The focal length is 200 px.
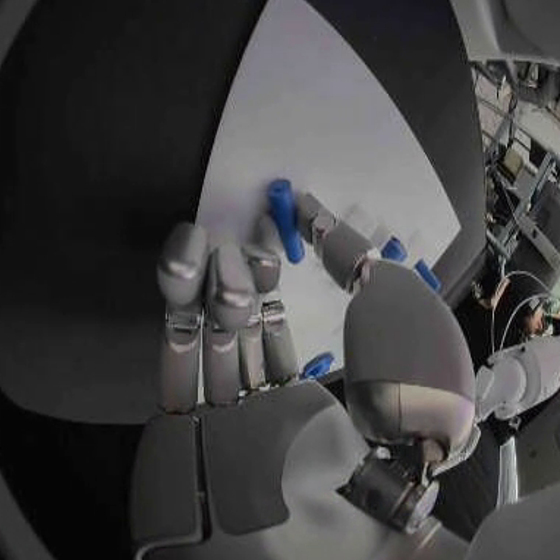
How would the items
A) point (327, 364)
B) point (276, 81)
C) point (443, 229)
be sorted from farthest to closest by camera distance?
point (327, 364), point (443, 229), point (276, 81)

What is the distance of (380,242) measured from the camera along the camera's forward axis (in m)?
0.19

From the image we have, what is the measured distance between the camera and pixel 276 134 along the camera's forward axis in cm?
9.9

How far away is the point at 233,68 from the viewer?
0.07 meters

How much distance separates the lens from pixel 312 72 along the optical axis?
82 mm

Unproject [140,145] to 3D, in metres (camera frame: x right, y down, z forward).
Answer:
(-0.076, -0.055, 0.081)

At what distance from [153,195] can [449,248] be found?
46.6 centimetres

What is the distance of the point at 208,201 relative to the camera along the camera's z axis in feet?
0.36

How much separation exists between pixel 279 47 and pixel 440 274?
50.4 cm

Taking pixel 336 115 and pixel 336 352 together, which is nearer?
pixel 336 115

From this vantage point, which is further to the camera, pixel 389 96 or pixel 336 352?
pixel 336 352

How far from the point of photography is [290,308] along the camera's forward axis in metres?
0.21

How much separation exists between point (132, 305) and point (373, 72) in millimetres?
225

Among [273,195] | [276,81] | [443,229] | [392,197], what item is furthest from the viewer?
[443,229]

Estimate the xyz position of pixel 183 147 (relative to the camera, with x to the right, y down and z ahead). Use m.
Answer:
(-0.053, -0.056, 0.091)

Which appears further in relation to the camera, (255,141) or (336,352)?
(336,352)

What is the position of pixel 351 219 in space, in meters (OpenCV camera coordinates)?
(0.061, -0.042, 0.159)

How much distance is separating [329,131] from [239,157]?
0.06m

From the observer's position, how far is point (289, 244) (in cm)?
13.8

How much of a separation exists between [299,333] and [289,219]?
15.9cm

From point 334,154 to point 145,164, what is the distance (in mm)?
117

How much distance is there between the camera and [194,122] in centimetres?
8.5

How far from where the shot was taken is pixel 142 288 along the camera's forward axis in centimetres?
13.5
